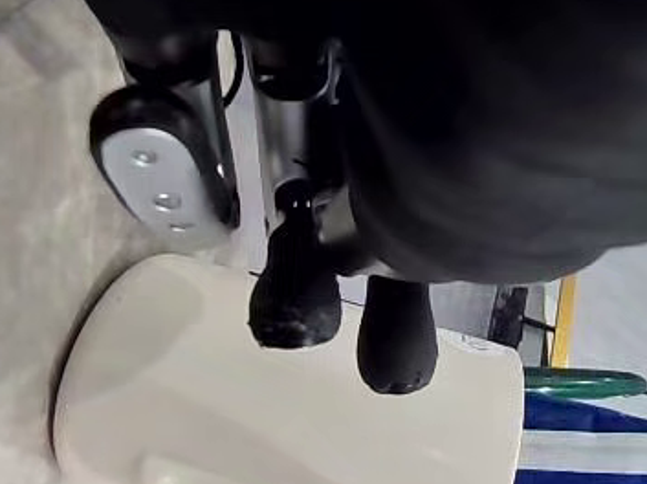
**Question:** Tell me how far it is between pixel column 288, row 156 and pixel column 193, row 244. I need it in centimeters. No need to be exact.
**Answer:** 3 cm.

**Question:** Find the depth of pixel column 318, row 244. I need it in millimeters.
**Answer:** 103 mm.

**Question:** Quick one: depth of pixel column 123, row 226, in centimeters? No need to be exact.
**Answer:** 14 cm.

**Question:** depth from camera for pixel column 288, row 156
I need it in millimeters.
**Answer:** 101 mm.

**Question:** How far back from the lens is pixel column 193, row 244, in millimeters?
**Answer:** 112 mm.

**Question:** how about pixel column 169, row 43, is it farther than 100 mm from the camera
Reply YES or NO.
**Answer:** NO.

